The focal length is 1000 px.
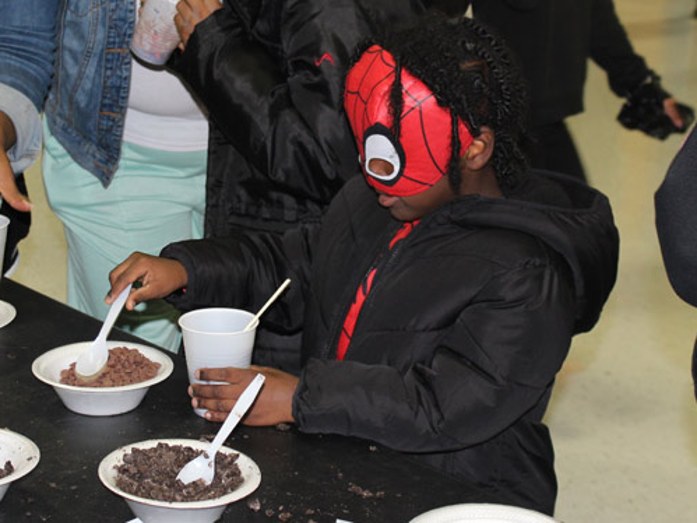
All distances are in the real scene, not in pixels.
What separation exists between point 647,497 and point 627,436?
1.15 ft

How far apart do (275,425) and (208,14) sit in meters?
0.84

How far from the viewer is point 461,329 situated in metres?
1.38

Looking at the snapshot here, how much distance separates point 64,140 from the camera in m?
2.13

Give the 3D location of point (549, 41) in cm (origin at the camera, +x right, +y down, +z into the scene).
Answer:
(57, -62, 284)

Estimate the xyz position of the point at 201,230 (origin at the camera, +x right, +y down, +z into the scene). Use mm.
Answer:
(-328, -70, 2233)

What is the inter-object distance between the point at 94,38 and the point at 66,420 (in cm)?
97

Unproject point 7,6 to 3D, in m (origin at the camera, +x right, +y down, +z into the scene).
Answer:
(-0.69, -0.52, 2.02)

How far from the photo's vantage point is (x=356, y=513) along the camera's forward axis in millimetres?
1129

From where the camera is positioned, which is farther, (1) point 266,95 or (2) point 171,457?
(1) point 266,95

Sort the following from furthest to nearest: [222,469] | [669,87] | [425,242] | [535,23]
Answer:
[669,87] > [535,23] > [425,242] > [222,469]

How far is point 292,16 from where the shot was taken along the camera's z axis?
177 cm

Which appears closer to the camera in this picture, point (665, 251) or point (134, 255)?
point (665, 251)

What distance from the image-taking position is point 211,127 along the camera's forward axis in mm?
1992

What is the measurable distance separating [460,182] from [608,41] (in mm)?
1733

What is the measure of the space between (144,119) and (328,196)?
49 centimetres

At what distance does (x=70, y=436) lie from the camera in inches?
50.1

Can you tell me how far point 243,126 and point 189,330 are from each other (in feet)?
1.93

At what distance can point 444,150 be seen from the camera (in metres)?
1.50

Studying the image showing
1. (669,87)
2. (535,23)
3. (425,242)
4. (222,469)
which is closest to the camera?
(222,469)

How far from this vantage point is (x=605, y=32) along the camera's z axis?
10.0ft

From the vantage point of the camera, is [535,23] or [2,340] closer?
[2,340]

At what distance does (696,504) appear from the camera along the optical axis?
2716 mm
